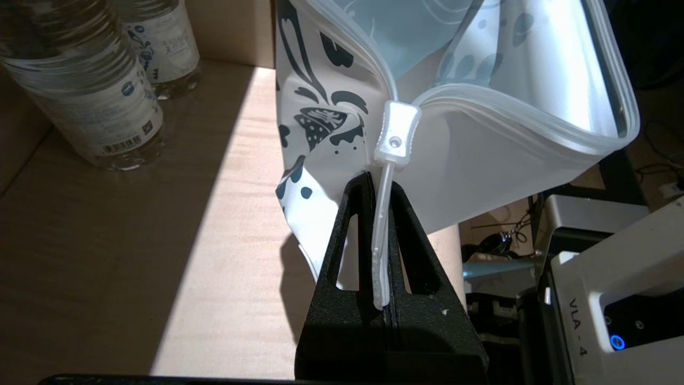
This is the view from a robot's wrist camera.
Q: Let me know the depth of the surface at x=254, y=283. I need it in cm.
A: 24.4 centimeters
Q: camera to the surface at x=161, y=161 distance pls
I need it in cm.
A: 28.9 centimeters
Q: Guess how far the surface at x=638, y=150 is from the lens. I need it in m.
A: 1.375 meters
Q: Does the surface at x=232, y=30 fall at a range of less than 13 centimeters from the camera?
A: No
